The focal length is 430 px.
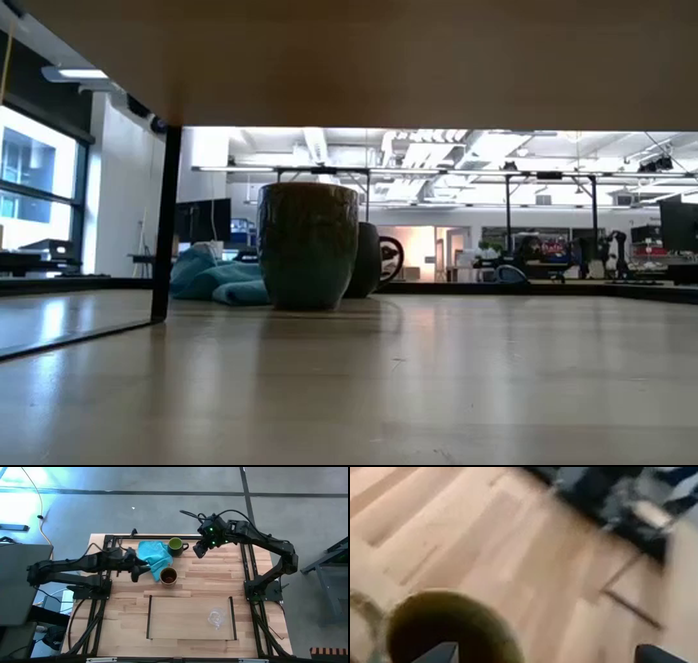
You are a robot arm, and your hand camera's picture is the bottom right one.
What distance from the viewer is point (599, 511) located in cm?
71.5

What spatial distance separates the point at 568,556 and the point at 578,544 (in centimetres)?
4.2

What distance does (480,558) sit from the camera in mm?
524

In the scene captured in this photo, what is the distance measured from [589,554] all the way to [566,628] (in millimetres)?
167

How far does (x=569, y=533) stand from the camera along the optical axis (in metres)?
0.664

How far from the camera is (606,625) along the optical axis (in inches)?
22.01

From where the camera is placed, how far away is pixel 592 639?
1.730 ft

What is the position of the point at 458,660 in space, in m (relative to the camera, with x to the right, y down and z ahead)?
(-0.051, 0.075, 0.335)

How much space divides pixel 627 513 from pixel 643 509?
0.050 meters

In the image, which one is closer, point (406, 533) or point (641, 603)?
point (406, 533)

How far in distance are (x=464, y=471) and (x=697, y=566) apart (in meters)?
0.350

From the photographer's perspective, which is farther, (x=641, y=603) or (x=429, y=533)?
(x=641, y=603)

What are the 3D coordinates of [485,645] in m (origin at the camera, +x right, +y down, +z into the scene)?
(-0.028, 0.060, 0.320)

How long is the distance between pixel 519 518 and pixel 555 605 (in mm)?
151

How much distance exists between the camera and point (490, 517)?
0.590m

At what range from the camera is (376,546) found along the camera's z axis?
453mm

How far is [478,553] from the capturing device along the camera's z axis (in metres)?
0.528

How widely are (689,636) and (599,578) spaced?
0.901ft

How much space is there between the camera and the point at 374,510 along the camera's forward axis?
0.489m

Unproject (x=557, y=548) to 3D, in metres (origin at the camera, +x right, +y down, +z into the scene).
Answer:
(0.046, -0.023, 0.618)
